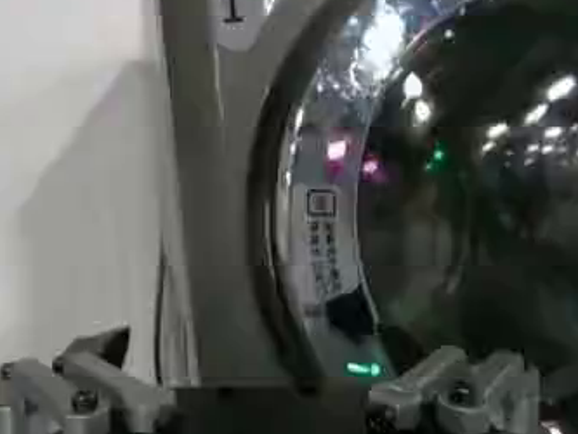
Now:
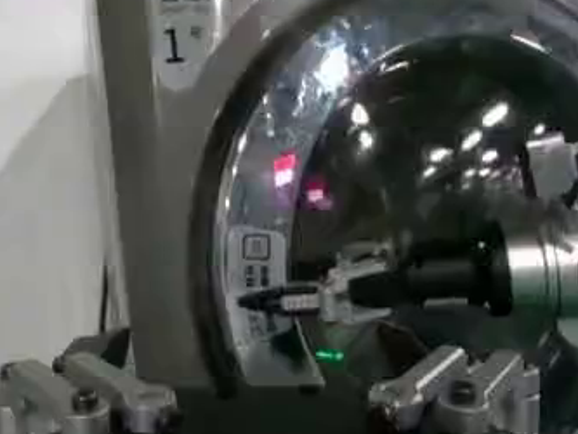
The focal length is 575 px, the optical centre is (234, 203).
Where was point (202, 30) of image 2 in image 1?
out of view
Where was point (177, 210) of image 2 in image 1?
[235, 171]
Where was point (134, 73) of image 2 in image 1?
[192, 35]
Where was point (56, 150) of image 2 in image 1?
[113, 134]
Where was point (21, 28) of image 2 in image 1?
[79, 15]
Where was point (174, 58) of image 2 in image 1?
[232, 18]
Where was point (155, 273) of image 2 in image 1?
[213, 234]
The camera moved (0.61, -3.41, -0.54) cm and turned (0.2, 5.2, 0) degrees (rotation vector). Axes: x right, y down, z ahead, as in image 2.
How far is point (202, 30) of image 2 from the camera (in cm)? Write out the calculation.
Same point in image 1: out of view, so can't triangulate
Estimated depth ≈ 53.2 cm
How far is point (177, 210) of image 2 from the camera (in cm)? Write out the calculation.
Same point in image 1: (235, 171)
Lens distortion: small
Without the rotation = (235, 171) rotated by (-0.2, -5.2, 0) degrees = (183, 173)
Shift in y = 173 − 210 = -37 px
Pixels from centre = 173 − 203 = -30 px
Depth = (focal length × move down − pixels from centre × move ahead) ÷ shift = (575 × (-3.41) − (-30) × (-0.54)) ÷ (-37) = (-1960.75 − 16.2) ÷ (-37) = -1976.95 ÷ (-37) = 53.4 cm
